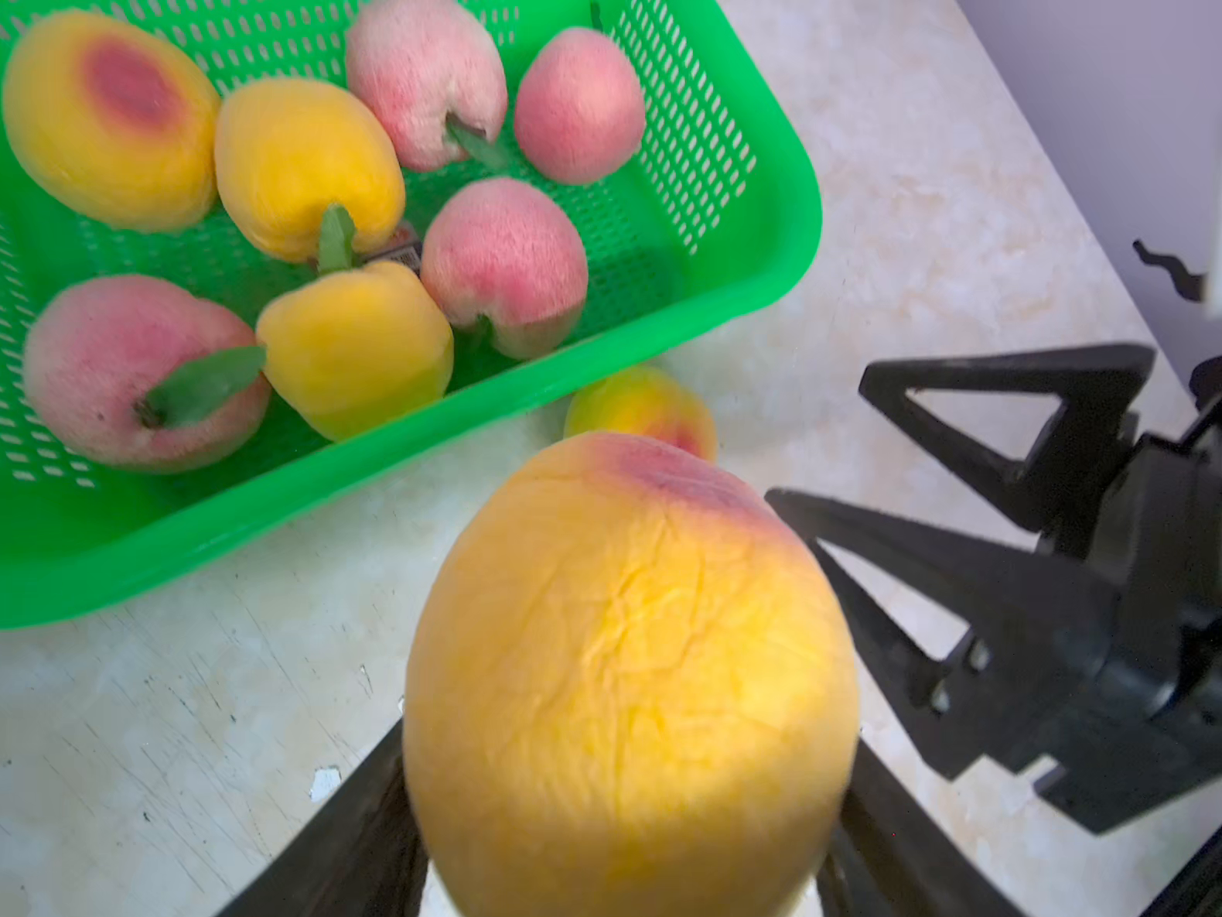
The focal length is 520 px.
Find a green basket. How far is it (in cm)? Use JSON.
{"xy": [11, 533], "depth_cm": 16.7}
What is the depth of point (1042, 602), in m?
0.106
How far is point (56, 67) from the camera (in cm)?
19.3
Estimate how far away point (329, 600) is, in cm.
24.2
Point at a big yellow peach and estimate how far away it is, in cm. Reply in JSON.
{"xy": [634, 679], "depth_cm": 6.2}
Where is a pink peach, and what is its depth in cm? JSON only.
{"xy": [423, 53], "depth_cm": 24.3}
